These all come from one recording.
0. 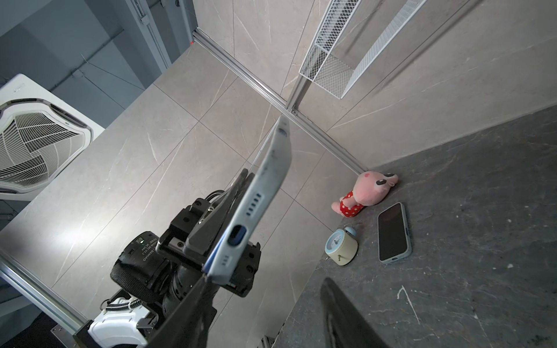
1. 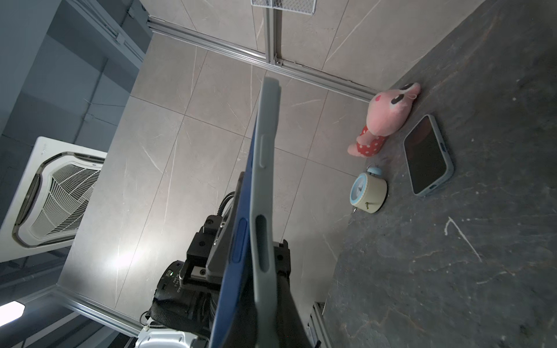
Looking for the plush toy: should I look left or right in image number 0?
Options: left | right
right

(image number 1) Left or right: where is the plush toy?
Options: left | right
right

